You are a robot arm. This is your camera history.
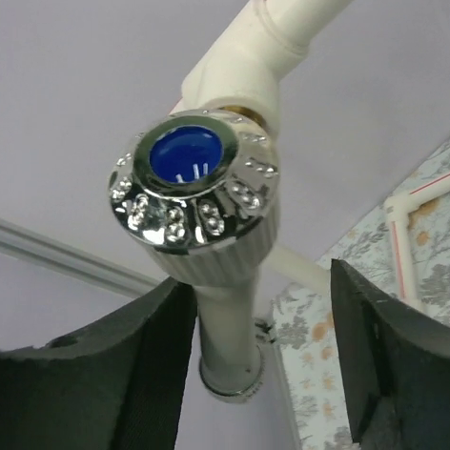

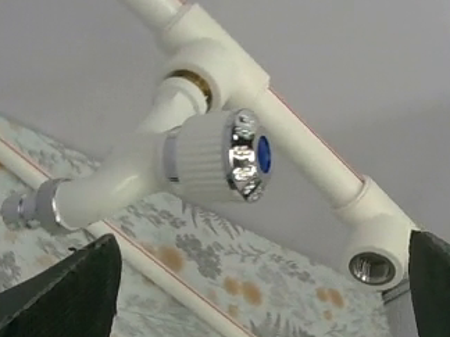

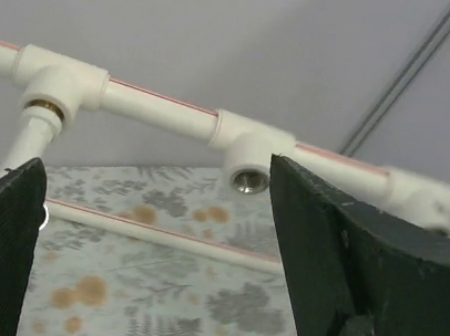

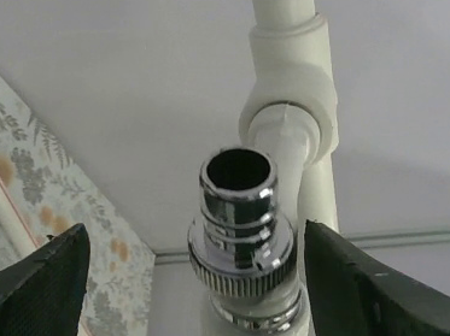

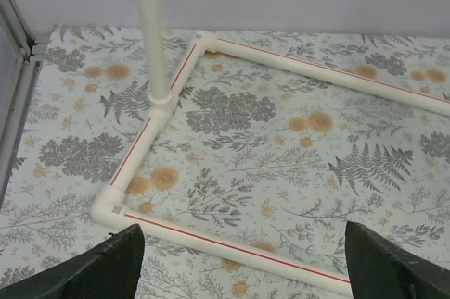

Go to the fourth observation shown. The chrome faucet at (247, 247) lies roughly 1.6 in from the fingertips.
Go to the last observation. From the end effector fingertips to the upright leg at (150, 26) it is 15.2 in.
